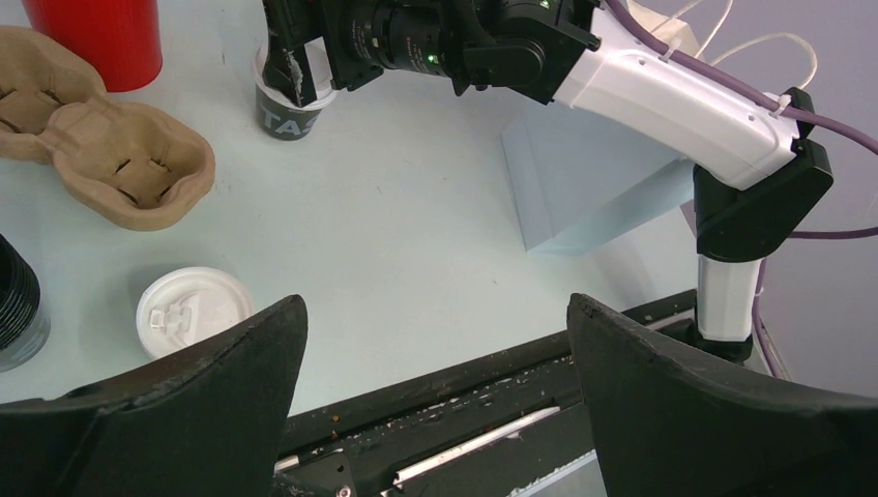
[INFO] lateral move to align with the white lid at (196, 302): left by 221 millimetres
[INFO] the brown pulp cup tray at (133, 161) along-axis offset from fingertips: 255 millimetres
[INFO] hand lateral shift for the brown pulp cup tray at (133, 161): left by 294 millimetres
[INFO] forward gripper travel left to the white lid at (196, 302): 138 millimetres
